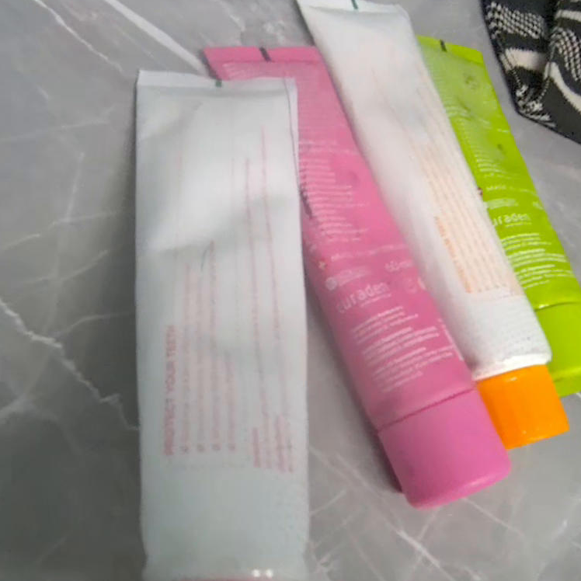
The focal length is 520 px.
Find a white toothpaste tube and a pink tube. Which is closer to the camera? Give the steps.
White toothpaste tube: pixel (219, 335), depth ~ 11.0 cm
Pink tube: pixel (369, 288), depth ~ 14.5 cm
Comparison: 11.0 < 14.5
Closer to the camera: white toothpaste tube
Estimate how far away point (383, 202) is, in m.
0.16
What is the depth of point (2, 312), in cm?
12.4
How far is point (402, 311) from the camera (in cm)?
14.3
